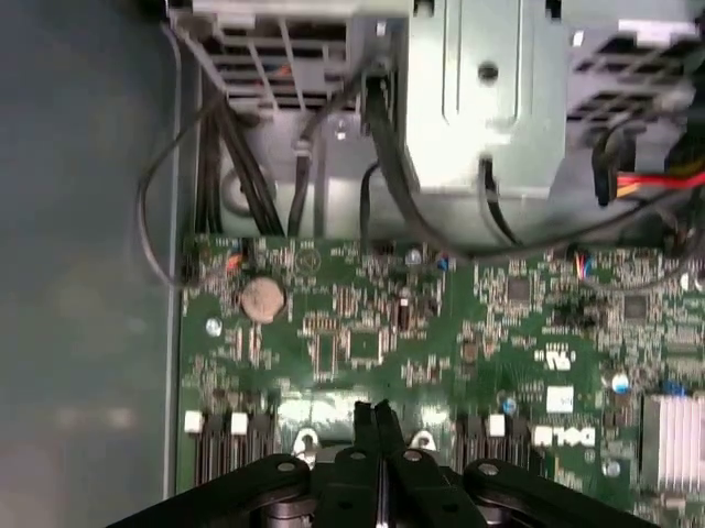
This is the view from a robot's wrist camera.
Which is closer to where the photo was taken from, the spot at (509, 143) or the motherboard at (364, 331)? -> the spot at (509, 143)
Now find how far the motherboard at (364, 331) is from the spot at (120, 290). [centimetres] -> approximately 10.8 centimetres
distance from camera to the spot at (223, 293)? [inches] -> approximately 8.3 inches
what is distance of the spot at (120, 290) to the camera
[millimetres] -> approximately 159 millimetres
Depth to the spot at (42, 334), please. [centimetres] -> approximately 11.7 centimetres
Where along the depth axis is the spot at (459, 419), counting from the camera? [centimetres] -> approximately 21.3 centimetres
